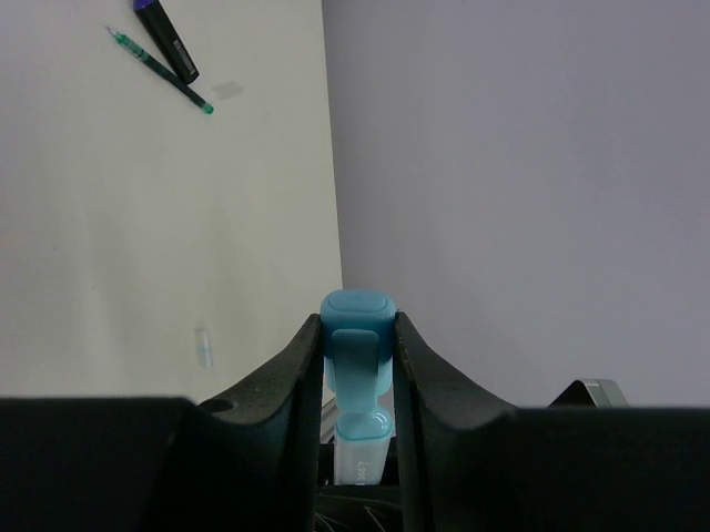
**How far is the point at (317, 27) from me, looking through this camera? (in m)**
around 0.693 m

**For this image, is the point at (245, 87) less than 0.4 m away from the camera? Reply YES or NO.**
NO

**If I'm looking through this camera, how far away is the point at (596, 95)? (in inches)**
around 24.6 in

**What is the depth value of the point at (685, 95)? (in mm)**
around 583 mm

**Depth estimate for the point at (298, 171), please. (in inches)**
around 25.0 in

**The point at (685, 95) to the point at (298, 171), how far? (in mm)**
around 540 mm

